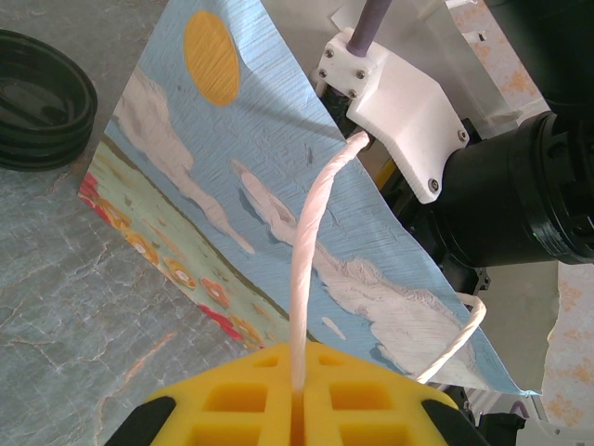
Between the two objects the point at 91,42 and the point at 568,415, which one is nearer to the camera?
the point at 91,42

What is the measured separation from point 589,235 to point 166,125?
17.2 cm

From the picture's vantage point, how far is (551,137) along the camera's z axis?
0.13 metres

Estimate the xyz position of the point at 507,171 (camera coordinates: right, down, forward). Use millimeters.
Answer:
(83, -20, 139)

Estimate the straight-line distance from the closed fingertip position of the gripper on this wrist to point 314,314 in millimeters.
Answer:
111

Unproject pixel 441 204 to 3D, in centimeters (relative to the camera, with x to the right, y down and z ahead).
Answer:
(6.6, -0.8, 16.0)

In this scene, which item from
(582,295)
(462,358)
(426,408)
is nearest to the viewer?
(426,408)

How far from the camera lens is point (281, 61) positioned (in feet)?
0.36

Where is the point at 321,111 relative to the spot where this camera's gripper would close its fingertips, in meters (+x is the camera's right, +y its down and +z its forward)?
(0.008, -0.070, 0.021)

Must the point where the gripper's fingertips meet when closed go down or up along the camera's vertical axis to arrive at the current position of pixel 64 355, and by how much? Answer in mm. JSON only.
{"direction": "down", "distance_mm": 66}

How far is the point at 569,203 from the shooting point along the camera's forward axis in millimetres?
129

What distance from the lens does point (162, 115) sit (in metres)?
0.16

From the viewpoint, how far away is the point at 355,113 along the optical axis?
15.2 centimetres

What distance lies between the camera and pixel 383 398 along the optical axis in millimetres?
68

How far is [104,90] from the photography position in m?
0.34

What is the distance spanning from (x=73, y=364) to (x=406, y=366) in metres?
0.25

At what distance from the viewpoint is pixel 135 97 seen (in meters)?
0.16

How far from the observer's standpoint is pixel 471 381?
0.17 meters

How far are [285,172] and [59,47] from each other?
31.0 centimetres

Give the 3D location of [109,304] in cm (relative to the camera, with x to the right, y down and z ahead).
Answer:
(-15.2, 6.7, 30.2)

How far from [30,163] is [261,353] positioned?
26.7 cm

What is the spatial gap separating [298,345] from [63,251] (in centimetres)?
28.6

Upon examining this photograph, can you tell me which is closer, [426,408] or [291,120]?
[426,408]

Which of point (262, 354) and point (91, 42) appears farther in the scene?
point (91, 42)

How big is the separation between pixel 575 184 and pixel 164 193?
0.19 meters

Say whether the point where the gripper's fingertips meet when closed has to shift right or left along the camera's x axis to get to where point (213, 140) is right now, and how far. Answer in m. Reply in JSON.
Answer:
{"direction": "left", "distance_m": 0.034}

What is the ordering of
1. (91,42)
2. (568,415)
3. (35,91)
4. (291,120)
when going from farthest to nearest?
(568,415)
(91,42)
(35,91)
(291,120)
